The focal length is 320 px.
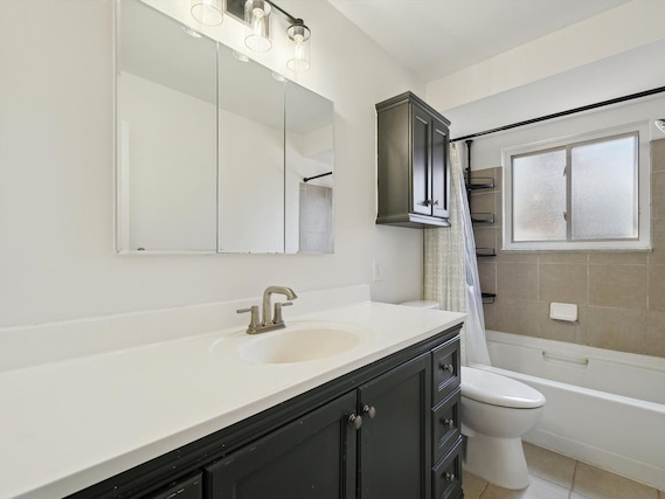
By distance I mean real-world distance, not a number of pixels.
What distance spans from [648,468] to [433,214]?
1.67 meters

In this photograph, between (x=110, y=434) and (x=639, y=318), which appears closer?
(x=110, y=434)

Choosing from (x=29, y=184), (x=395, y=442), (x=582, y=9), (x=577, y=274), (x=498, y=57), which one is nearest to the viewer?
(x=29, y=184)

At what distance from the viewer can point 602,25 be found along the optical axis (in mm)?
1786

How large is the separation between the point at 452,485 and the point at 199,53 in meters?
2.04

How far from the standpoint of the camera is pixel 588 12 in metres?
1.78

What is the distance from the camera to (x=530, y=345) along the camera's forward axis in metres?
2.67

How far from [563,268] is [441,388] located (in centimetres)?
197

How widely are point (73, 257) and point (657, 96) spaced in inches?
135

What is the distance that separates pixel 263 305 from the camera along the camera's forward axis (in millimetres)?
1194

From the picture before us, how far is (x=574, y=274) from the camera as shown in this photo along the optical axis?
257cm

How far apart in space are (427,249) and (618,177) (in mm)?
1574

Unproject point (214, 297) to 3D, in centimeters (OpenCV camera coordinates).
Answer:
(-44, 18, 115)

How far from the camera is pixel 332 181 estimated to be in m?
1.66

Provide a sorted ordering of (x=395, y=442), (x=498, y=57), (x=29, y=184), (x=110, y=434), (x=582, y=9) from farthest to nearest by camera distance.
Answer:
1. (x=498, y=57)
2. (x=582, y=9)
3. (x=395, y=442)
4. (x=29, y=184)
5. (x=110, y=434)

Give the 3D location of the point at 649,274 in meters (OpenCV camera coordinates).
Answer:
(2.22, 0.17, 2.31)

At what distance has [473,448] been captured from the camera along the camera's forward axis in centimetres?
177

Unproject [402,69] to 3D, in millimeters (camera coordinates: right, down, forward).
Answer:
(482, -1250, 2218)

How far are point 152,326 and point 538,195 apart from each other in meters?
3.08

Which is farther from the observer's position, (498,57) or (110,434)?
(498,57)

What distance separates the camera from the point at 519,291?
2796 mm

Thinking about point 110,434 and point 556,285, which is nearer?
point 110,434

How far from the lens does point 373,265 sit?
1.95 meters
